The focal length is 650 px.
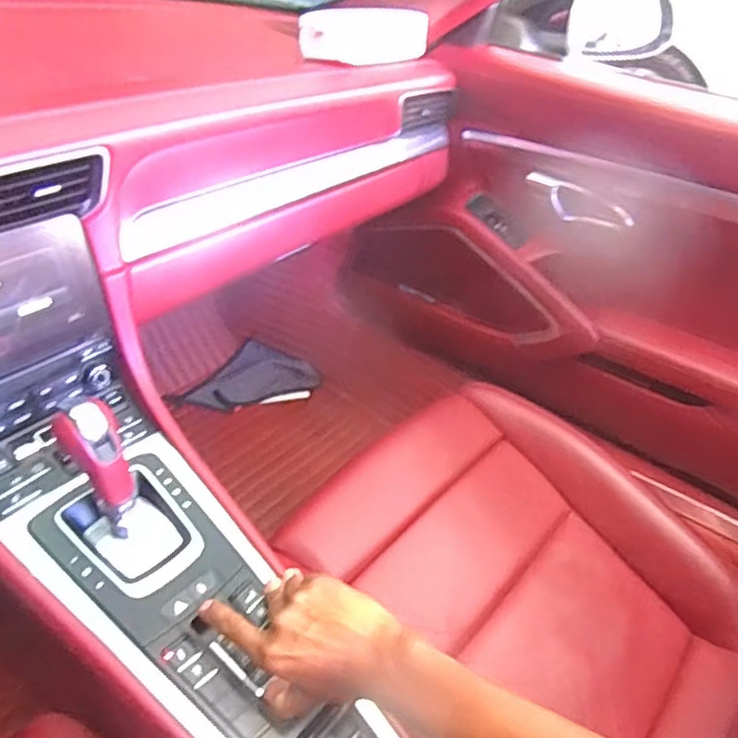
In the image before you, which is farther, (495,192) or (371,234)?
(371,234)

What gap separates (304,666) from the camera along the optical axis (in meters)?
0.449

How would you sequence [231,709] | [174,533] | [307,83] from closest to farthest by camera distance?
[231,709] < [174,533] < [307,83]

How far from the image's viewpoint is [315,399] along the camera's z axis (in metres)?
1.247

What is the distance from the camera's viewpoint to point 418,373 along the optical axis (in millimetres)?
1191

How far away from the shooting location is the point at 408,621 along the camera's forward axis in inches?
28.04

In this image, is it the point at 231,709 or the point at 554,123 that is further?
the point at 554,123

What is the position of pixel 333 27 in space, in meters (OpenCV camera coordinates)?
(-0.044, -0.417, 0.795)

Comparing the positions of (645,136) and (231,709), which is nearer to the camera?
(231,709)

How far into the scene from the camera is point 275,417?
1208mm

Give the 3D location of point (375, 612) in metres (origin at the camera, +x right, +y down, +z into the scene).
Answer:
(0.005, 0.176, 0.470)

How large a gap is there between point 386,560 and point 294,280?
609mm

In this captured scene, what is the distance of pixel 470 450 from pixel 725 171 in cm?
51.9

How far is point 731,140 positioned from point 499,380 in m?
0.495

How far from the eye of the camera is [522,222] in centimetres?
96.2

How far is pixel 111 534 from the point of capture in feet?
1.844

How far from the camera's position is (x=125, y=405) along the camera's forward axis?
650 mm

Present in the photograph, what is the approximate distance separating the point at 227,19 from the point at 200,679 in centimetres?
84.5

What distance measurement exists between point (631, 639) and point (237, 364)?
2.695ft

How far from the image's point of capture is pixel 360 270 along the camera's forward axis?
3.809 ft

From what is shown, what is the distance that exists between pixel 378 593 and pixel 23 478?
381 mm

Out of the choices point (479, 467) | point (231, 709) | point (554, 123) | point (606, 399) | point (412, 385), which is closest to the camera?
point (231, 709)

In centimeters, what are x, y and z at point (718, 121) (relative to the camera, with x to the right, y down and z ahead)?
(47.6, -33.8, 88.7)
